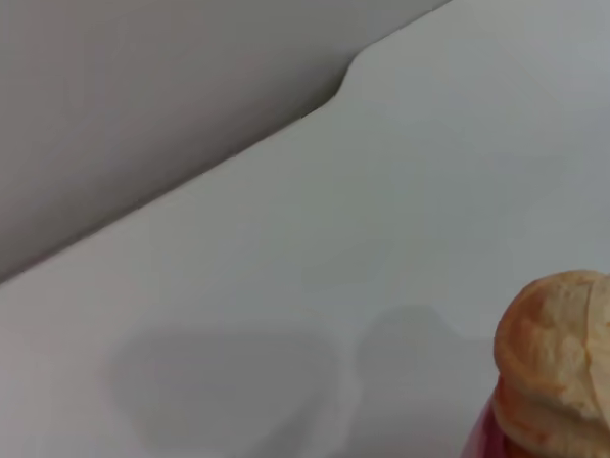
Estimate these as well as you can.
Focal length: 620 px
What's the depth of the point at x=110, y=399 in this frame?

29.2 cm.

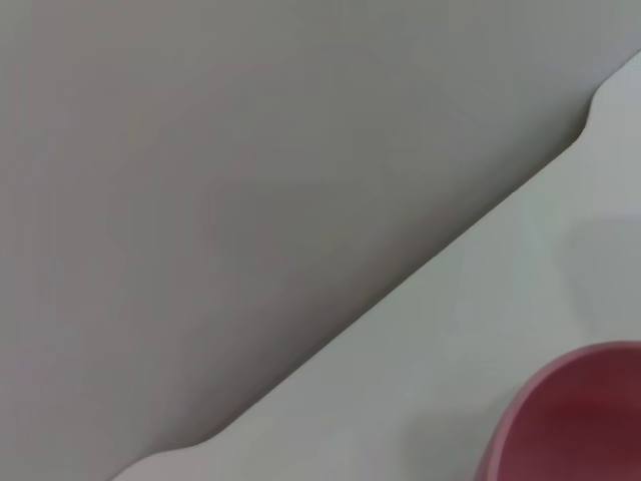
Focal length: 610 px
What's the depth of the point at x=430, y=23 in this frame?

33.2 cm.

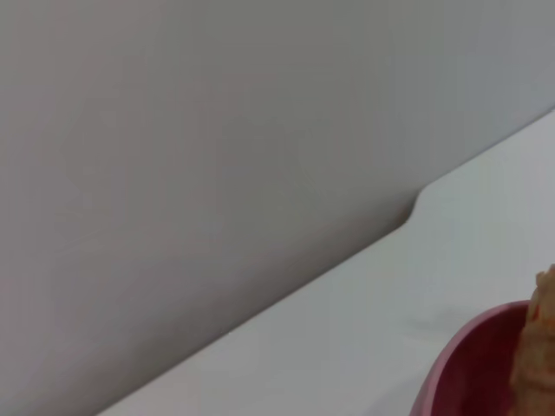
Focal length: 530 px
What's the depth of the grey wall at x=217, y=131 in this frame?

31.9 cm.

